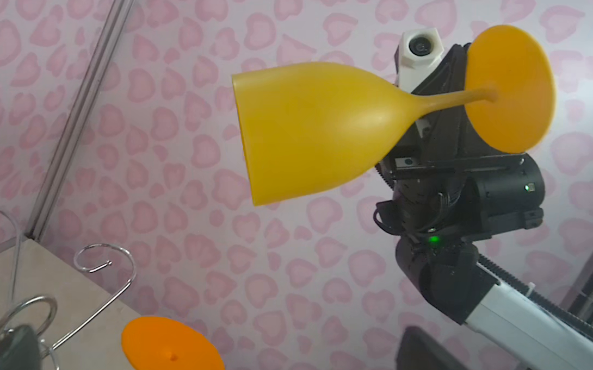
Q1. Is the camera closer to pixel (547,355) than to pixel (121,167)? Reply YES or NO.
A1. YES

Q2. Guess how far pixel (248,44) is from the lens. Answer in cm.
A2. 73.8 cm

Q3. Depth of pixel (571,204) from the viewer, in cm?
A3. 78.8 cm

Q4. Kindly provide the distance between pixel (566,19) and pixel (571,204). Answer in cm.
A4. 30.7 cm

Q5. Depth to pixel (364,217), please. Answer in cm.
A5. 80.1 cm

